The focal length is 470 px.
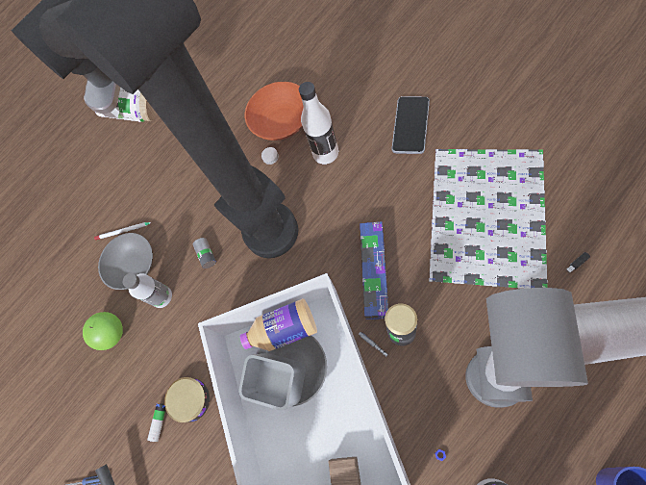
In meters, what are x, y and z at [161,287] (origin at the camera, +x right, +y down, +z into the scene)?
(-0.347, 0.096, 0.986)

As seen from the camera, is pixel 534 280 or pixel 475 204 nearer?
pixel 534 280

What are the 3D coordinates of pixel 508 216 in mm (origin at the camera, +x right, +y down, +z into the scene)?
(365, -50, 974)

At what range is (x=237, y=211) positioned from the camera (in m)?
0.84

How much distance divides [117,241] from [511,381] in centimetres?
91.4

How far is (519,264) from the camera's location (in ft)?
3.08

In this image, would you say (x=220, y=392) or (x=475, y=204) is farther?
(x=475, y=204)

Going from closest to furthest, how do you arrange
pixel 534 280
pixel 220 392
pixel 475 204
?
pixel 220 392
pixel 534 280
pixel 475 204

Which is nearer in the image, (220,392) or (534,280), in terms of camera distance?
(220,392)

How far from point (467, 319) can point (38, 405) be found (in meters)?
0.92

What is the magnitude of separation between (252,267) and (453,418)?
1.611ft

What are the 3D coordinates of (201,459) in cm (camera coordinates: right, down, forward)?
(-23.7, 42.1, 90.3)

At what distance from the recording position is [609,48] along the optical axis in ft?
3.50

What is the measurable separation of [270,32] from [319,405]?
943 mm

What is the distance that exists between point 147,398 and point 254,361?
0.905ft

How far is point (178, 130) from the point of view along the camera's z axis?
0.58 meters

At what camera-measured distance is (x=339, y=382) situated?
0.91 m

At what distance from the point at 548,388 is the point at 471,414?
0.454 ft

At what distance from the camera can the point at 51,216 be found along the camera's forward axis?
1161 mm

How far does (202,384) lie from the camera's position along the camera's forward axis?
36.73 inches

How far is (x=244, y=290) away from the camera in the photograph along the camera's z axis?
100.9cm

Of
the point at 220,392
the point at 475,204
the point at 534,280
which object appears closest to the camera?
the point at 220,392

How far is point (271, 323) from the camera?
86.2 cm
